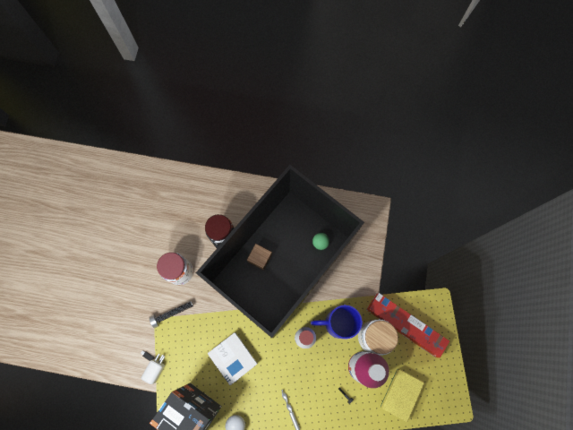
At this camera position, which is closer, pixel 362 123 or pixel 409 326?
pixel 409 326

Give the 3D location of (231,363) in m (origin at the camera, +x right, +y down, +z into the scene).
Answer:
(-0.121, 0.326, 1.043)

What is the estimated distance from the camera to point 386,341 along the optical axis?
3.247 feet

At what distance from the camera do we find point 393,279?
1893mm

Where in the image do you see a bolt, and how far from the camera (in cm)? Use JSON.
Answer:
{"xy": [168, 314], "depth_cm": 107.6}

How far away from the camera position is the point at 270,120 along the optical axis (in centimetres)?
206.3

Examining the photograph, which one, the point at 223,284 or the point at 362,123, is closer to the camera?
the point at 223,284

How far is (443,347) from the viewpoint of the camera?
1046mm

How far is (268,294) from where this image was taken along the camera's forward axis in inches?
43.58

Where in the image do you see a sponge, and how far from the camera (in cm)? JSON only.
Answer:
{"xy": [402, 395], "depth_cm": 102.9}

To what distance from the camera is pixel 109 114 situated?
2068 mm

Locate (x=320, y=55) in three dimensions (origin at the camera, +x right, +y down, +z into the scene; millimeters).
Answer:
(152, -719, 2143)

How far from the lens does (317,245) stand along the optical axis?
1.104 m

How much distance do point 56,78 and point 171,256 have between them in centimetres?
150.4

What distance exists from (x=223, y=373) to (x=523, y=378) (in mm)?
644

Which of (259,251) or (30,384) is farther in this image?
(30,384)

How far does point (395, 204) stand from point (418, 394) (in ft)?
3.441

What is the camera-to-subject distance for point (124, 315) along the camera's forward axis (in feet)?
3.599

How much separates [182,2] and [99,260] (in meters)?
1.544
